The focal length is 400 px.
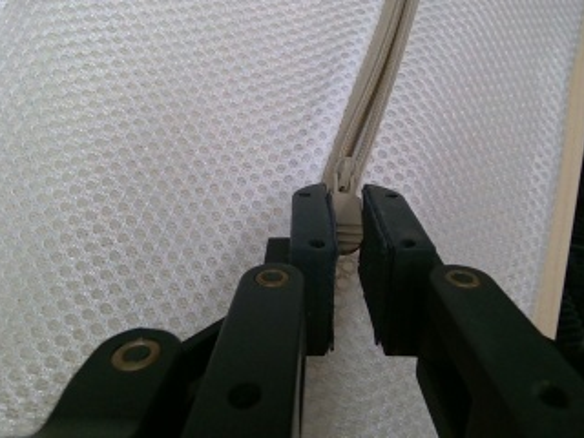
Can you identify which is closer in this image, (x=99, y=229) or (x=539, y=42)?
(x=99, y=229)

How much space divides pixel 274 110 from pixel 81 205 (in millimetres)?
68

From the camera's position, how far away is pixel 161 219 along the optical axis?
0.12m

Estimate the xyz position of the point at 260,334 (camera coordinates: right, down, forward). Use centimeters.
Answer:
(-0.5, 1.8, 6.1)

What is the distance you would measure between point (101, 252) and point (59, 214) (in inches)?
0.65

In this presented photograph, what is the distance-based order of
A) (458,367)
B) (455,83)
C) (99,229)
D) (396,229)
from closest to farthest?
(458,367) → (396,229) → (99,229) → (455,83)

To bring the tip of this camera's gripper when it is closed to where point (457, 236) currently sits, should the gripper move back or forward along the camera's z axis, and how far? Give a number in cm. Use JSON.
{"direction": "forward", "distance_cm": 2.8}

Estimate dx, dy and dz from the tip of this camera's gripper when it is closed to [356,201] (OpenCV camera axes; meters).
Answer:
(0.001, -0.007, 0.002)

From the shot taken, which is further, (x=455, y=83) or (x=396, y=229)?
(x=455, y=83)

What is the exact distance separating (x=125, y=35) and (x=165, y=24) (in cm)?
1.4

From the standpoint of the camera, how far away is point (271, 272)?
0.252 feet

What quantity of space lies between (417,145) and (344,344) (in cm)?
7.6

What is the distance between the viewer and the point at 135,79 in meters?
0.13

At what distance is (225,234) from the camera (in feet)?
0.41

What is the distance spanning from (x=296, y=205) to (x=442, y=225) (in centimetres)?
6.7

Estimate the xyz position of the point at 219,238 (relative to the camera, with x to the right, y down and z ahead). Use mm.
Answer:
(-22, 6, 125)

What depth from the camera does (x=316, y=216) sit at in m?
0.09

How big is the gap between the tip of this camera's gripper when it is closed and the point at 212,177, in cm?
4.9

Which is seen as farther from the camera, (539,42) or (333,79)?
(539,42)

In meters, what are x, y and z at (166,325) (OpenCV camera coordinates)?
(-0.036, 0.031, 0.117)

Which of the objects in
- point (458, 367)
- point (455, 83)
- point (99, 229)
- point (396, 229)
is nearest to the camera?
point (458, 367)

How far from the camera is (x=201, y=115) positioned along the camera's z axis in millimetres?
134

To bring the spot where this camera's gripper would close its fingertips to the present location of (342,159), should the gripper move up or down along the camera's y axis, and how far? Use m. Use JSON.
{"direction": "up", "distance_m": 0.021}

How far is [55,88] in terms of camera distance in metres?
0.13

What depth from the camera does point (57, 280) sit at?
4.57 inches

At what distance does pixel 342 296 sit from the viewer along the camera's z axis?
0.12 m

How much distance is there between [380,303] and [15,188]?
109 mm
